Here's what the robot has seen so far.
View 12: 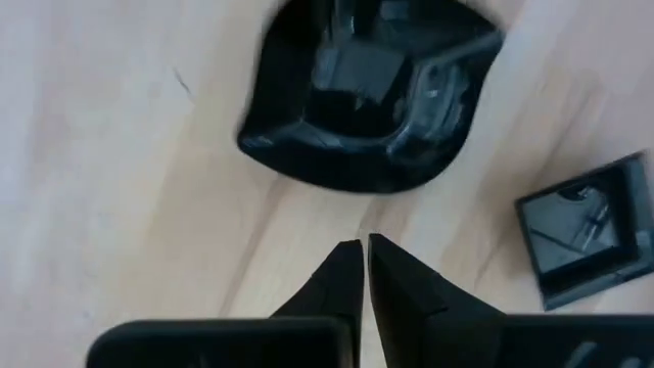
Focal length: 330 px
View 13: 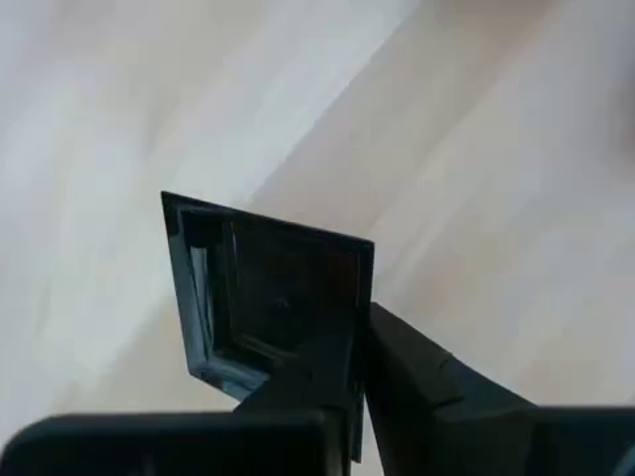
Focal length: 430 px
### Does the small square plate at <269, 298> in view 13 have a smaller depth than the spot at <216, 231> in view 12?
Yep

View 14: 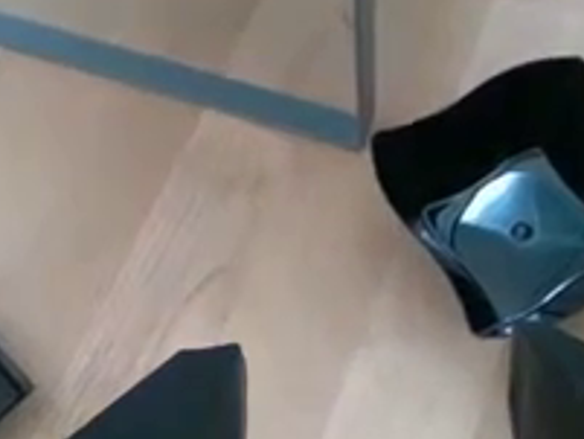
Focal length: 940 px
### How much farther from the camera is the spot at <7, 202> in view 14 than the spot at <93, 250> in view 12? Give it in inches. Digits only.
8.7

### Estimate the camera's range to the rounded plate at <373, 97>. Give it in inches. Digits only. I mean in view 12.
5.1

